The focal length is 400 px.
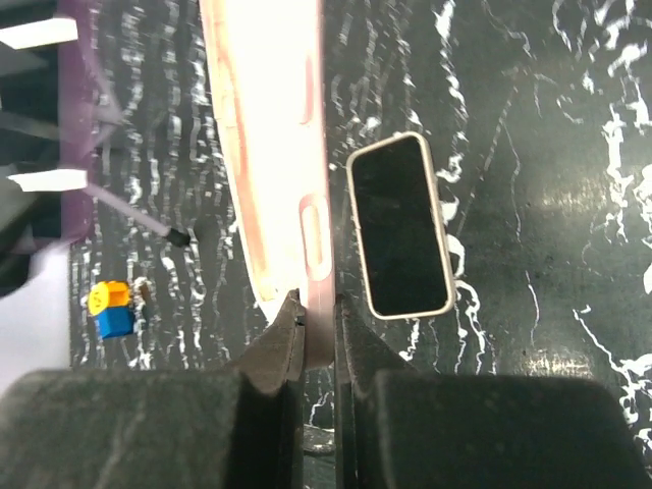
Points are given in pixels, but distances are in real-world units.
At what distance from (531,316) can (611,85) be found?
0.538 ft

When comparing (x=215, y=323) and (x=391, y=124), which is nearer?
(x=391, y=124)

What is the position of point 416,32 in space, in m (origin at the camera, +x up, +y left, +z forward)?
(0.187, -0.077, 0.341)

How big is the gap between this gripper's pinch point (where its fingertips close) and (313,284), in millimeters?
31

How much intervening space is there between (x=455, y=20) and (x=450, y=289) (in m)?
0.218

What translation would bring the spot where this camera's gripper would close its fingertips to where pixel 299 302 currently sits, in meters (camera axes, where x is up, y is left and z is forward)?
(0.002, 0.008, -0.019)

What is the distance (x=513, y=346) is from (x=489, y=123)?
0.169m

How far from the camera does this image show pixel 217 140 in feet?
1.611

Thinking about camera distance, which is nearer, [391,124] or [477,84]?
[477,84]

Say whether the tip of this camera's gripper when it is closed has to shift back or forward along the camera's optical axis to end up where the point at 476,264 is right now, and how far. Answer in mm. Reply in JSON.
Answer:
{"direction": "forward", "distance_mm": 160}

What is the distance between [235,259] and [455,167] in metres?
0.268

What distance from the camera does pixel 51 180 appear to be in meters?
0.185

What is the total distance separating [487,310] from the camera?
304mm

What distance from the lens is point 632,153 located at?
0.831 ft

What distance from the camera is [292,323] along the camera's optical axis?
0.110 meters

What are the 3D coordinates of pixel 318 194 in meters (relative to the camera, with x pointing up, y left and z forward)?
(0.015, 0.002, 0.112)

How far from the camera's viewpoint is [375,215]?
1.145ft

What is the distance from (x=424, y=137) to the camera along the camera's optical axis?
1.099 feet

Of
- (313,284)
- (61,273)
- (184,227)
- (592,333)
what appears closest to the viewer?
(313,284)

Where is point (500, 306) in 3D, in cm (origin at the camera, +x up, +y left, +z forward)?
(-4.3, -13.1, 29.8)

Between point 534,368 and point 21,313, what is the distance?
32.24 inches

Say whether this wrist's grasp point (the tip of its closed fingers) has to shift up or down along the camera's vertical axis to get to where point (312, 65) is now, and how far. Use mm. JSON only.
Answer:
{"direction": "up", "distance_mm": 65}

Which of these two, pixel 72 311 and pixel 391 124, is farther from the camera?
pixel 72 311

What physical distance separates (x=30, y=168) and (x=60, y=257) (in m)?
0.677

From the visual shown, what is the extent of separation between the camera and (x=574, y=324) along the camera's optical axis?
27.0cm

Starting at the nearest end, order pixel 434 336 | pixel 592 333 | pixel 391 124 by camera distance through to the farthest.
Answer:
pixel 592 333 → pixel 434 336 → pixel 391 124

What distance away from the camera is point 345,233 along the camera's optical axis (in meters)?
0.380
